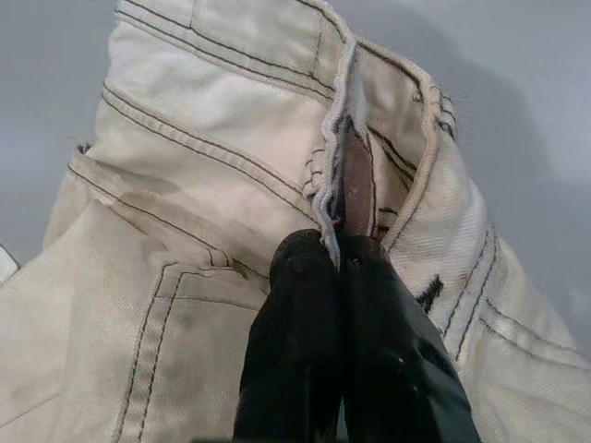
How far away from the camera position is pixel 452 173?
92mm

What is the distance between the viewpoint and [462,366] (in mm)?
98

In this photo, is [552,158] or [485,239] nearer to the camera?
[485,239]

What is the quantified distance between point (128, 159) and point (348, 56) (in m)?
0.096

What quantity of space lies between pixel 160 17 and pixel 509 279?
14.1 cm

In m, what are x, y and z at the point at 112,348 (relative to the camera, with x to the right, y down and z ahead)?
(-0.048, 0.033, 0.097)

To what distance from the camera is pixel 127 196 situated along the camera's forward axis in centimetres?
14.7

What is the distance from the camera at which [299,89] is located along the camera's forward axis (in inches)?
4.51

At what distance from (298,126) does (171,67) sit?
5.2 cm

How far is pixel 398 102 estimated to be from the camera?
105mm

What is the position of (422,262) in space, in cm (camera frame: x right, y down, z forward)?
(3.1, 1.0, 9.2)

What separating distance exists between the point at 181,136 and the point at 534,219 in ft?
0.410

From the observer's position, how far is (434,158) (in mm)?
92

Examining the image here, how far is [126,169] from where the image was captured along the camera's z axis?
0.150m

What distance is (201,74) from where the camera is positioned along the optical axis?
0.412 ft

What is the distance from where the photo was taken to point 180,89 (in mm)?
130

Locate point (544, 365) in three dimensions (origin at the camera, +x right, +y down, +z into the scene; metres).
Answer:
(0.072, 0.042, 0.108)

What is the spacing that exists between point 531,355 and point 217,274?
3.79 inches

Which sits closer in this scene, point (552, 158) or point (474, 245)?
point (474, 245)

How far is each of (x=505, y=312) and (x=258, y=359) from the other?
0.078m
